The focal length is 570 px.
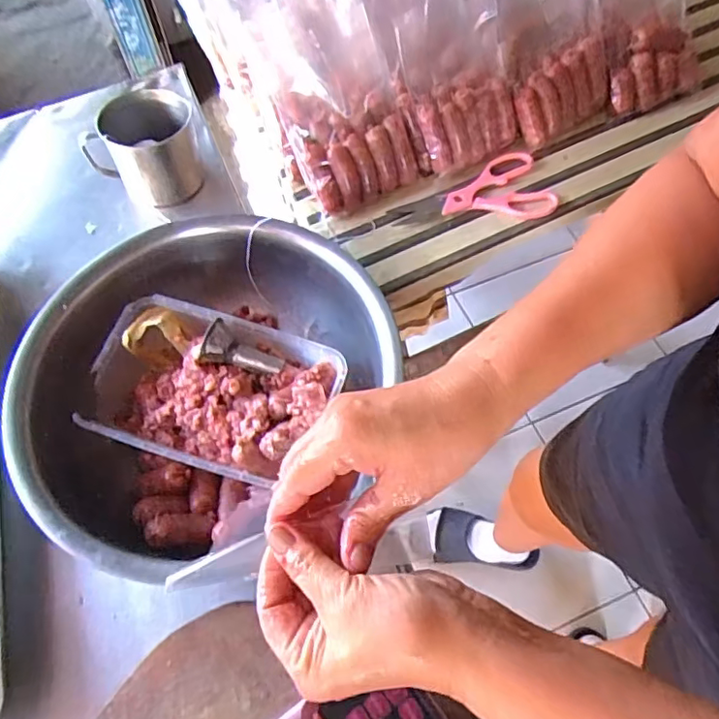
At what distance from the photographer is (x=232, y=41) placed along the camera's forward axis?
2.379 ft

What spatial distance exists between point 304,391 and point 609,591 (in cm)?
89.2

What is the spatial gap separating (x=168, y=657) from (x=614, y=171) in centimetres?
71.8

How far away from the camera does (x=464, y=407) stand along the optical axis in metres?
0.299

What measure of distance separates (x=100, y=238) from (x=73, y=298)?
21.7cm

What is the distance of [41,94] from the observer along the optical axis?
205.3cm

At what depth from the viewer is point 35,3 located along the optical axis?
79.27 inches

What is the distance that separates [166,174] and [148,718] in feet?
2.058

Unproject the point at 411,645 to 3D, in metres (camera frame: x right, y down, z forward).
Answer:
(0.024, 0.131, 0.263)

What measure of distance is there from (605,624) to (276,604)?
3.373 ft

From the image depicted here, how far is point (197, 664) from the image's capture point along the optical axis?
0.467 m

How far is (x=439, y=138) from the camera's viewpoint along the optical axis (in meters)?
0.679

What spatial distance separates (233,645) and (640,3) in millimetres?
882

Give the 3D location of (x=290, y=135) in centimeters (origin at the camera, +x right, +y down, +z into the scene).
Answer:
(-8.3, -26.9, 67.6)

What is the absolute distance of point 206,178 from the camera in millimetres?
826

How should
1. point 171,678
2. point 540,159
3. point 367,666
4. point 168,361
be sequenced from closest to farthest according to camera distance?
point 367,666 → point 171,678 → point 168,361 → point 540,159

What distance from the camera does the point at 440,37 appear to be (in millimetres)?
692

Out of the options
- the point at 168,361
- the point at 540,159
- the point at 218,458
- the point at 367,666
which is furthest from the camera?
the point at 540,159

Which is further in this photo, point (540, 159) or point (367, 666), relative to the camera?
point (540, 159)

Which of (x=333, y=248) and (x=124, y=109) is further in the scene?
(x=124, y=109)

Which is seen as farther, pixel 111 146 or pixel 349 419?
pixel 111 146

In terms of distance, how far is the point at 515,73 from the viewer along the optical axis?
2.391 ft

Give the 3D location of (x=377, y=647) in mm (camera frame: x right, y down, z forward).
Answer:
(8, 136, 271)
